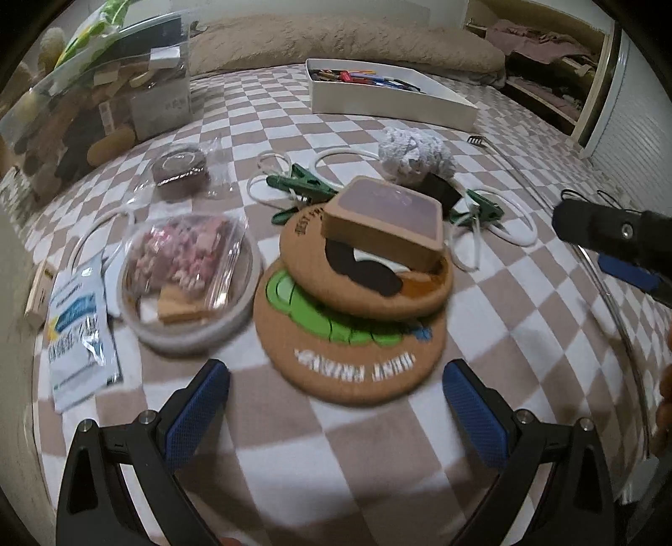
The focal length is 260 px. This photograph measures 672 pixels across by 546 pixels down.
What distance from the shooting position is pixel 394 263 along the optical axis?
125 millimetres

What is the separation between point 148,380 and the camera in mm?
98

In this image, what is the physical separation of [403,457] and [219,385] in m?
0.08

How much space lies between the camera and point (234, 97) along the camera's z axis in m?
0.35

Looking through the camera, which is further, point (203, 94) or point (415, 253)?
point (203, 94)

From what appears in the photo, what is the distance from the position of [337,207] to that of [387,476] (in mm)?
127

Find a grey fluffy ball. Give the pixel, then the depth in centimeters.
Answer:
[415, 155], 16.0 centimeters

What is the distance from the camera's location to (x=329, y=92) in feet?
0.90

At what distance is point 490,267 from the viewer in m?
0.15

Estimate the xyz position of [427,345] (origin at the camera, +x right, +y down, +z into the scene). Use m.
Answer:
(0.043, 0.026, 0.111)

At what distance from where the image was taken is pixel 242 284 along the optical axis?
5.05 inches

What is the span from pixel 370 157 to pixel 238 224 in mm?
153

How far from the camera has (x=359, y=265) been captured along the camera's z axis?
0.12m

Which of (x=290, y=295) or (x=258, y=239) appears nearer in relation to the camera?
(x=290, y=295)

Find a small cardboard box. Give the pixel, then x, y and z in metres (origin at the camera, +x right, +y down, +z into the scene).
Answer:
[384,221], at (0.026, -0.034, 0.124)

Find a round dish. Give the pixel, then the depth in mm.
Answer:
(189, 276), 119 mm

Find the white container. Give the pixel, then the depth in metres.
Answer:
(390, 98), 0.285 metres

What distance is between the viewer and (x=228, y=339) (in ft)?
0.38

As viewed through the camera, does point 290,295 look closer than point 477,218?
Yes

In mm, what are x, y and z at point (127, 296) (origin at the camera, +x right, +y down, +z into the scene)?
(-113, 4, 109)

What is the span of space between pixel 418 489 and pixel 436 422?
32 millimetres

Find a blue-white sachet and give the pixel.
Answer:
[80,331]

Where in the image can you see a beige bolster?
(336,42)
